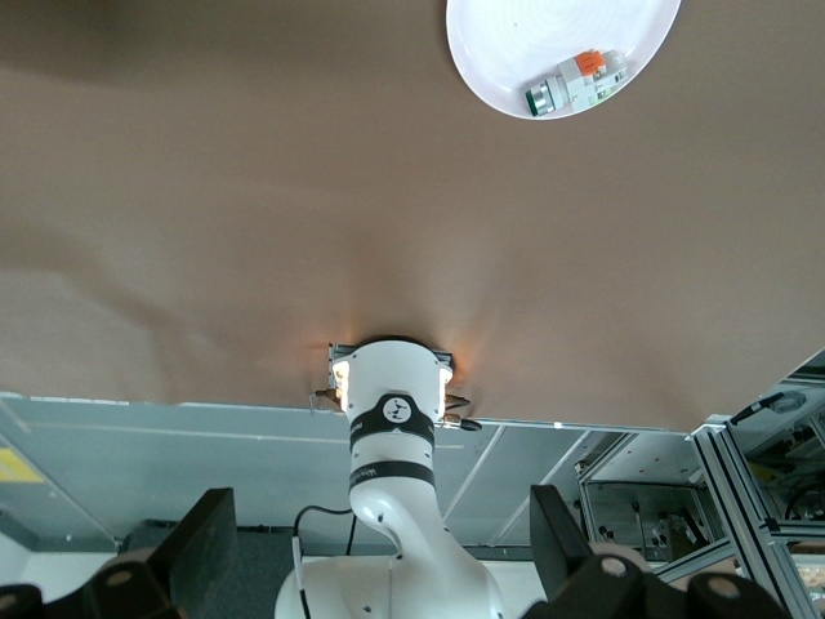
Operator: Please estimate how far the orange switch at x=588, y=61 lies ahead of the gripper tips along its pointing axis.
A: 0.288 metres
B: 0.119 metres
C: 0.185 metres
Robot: A
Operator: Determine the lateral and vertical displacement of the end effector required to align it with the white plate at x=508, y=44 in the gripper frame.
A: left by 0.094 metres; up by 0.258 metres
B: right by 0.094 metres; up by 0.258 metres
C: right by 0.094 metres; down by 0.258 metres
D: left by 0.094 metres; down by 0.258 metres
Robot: B
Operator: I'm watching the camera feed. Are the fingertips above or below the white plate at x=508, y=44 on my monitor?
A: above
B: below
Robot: B
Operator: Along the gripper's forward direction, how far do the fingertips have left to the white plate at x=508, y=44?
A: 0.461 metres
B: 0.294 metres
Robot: B
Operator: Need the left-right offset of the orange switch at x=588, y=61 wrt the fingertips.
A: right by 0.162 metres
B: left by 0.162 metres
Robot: A
